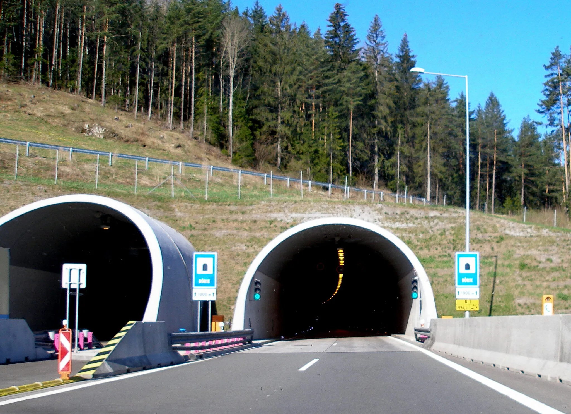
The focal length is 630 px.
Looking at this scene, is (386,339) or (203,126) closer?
(386,339)

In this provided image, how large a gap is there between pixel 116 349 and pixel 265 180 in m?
38.7

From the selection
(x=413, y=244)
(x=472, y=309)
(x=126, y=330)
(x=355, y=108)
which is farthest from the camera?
(x=355, y=108)

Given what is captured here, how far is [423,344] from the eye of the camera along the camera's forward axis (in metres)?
21.8

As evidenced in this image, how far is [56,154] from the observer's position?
129 ft

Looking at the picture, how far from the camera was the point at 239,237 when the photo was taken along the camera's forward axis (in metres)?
36.2

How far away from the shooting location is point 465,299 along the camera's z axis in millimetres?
21891

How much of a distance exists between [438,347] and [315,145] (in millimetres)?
55691

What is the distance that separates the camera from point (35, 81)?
248ft

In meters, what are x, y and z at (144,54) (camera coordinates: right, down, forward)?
(-17.82, -19.17, 79.62)

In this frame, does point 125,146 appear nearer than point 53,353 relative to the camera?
No

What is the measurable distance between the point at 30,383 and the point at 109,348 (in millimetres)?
1731

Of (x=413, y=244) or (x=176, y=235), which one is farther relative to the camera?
(x=413, y=244)

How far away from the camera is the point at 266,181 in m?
57.6

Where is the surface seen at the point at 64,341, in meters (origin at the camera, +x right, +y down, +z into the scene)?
(-4.31, 2.61, 12.30)

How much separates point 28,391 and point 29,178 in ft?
97.8

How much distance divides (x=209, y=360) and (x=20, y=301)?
31.5 feet

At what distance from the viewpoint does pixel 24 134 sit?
5606 cm

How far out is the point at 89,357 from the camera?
1722cm

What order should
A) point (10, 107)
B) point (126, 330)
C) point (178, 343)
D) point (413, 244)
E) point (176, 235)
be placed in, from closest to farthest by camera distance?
point (126, 330)
point (178, 343)
point (176, 235)
point (413, 244)
point (10, 107)

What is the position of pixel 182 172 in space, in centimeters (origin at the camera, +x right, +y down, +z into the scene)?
(-831, -279, 5088)

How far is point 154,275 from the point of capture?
20719 mm

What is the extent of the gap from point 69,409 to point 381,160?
72.0m
